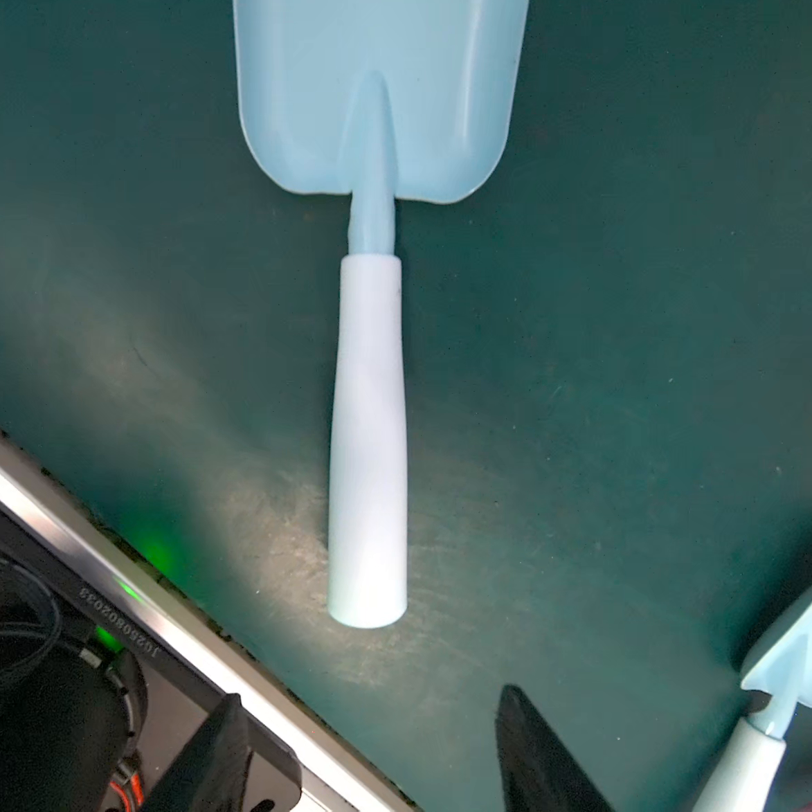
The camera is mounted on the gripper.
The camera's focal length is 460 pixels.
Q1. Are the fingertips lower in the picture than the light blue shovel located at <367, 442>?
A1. Yes

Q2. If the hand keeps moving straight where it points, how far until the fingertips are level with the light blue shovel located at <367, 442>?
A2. Approx. 1.9 in

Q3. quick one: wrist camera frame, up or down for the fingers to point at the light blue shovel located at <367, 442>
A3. Up

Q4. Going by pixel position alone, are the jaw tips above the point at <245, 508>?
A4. No

